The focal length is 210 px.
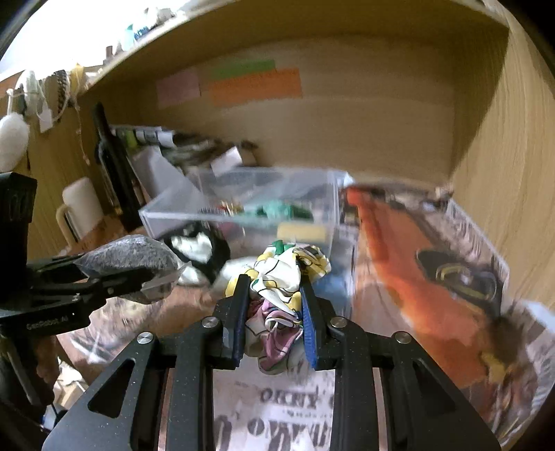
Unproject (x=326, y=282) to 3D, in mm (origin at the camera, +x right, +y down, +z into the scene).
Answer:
(61, 58, 229)

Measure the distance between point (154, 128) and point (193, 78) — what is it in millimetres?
165

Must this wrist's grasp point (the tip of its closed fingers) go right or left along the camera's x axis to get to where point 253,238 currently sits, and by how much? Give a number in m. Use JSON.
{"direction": "left", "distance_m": 0.021}

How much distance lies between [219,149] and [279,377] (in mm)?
399

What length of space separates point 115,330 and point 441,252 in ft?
1.422

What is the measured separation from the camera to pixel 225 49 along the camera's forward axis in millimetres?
315

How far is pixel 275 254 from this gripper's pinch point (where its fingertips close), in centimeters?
2.2

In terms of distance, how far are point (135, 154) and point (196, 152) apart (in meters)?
0.136

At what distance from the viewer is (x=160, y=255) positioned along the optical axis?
157mm

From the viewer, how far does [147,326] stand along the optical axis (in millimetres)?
186

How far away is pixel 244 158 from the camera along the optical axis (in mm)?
410

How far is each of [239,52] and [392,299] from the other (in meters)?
0.502

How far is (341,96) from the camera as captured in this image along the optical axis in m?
0.330

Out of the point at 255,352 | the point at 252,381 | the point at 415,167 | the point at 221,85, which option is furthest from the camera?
the point at 221,85

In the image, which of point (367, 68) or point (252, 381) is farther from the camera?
point (367, 68)

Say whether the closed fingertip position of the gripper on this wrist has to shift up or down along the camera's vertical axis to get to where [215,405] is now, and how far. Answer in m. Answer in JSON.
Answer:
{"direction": "down", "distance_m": 0.100}

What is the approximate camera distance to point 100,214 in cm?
36.8

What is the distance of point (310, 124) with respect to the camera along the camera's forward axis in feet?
1.256

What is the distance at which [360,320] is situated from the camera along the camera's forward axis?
0.580ft

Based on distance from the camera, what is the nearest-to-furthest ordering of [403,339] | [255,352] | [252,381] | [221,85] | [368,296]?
[403,339]
[255,352]
[252,381]
[368,296]
[221,85]

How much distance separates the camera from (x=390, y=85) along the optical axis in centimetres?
28.1

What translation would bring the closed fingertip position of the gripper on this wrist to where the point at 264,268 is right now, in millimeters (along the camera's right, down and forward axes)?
(-5, -15, -10)

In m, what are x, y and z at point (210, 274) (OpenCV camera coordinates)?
(-0.060, 0.044, 0.202)

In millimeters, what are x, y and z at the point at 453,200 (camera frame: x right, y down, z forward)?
(355, -59, 303)

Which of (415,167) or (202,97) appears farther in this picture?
(202,97)

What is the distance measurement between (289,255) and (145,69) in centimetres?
51.7

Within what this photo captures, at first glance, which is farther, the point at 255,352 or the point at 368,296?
the point at 368,296
